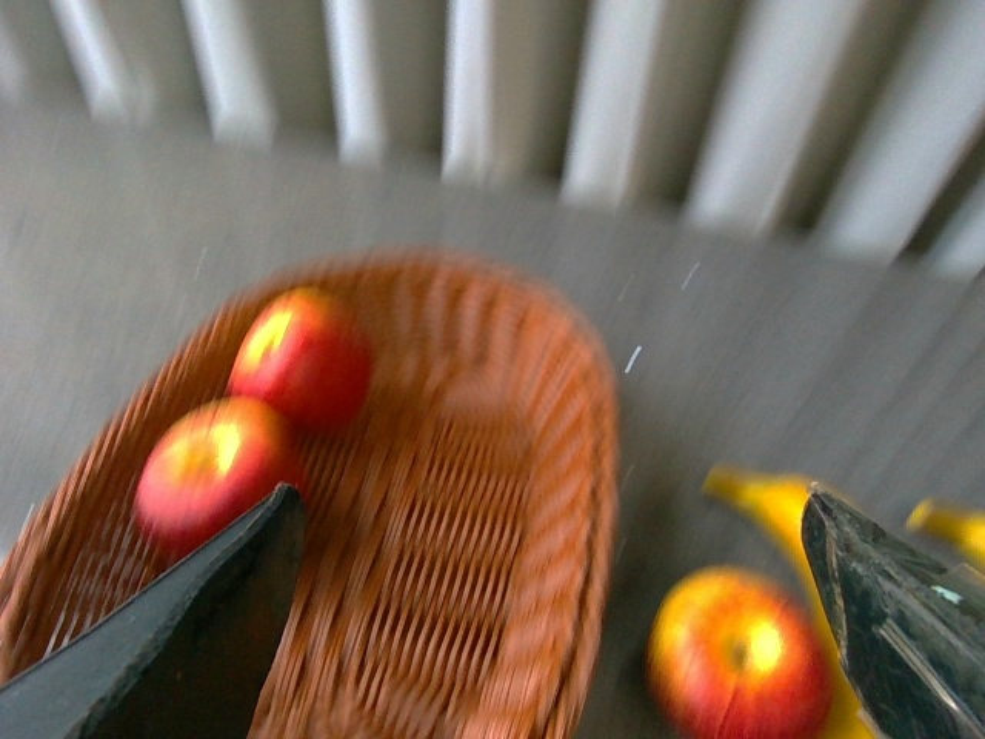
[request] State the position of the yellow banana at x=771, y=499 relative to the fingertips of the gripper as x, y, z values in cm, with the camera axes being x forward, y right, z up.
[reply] (23.8, 14.7, -4.6)
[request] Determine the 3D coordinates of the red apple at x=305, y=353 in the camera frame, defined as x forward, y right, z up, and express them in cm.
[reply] (31.6, -9.6, 1.3)
